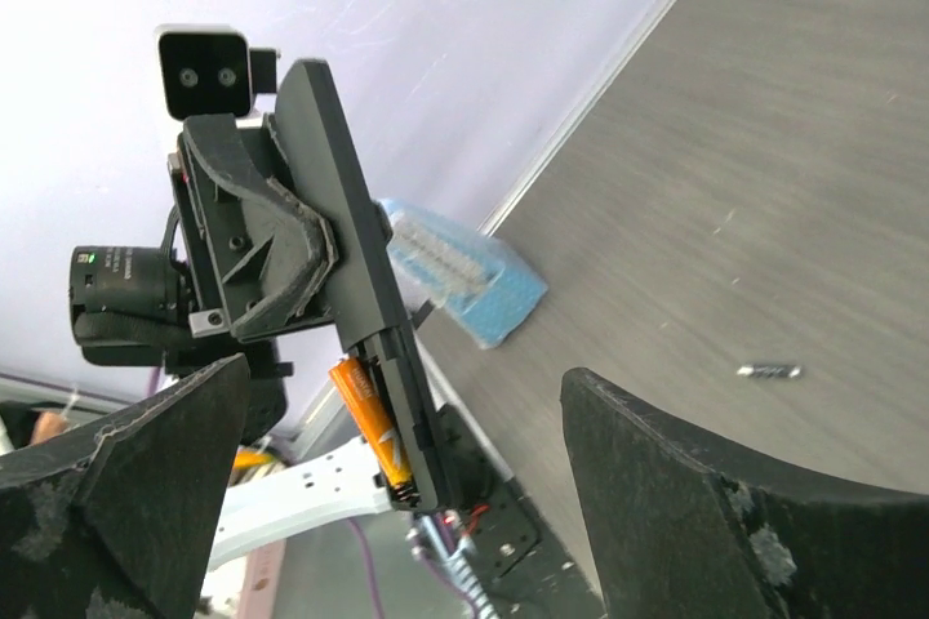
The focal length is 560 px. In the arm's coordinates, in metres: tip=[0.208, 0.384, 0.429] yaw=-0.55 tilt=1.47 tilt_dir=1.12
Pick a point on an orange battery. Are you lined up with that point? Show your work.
Orange battery: pixel (373, 418)
Where the gripper would land if lowered vertically: (791, 549)
Gap right in the picture ≈ -0.027 m
Gap up in the picture ≈ -0.001 m
Picture right, in the arm's axes = (cos(yaw), sin(yaw)) = (cos(-0.55), sin(-0.55)) = (0.853, -0.523)
Picture up, in the arm's axes = (-sin(yaw), cos(yaw)) = (0.523, 0.853)
Move = gap right × picture right + gap up × picture up = -0.027 × (0.853, -0.523) + (-0.001) × (0.523, 0.853) = (-0.024, 0.013) m
New position = tip + move = (0.208, 0.384) + (-0.024, 0.013) = (0.184, 0.397) m
Distance to move = √((-0.024)² + 0.013²) = 0.027 m
Lined up (within 0.02 m)? 0.027 ≥ 0.02, so no
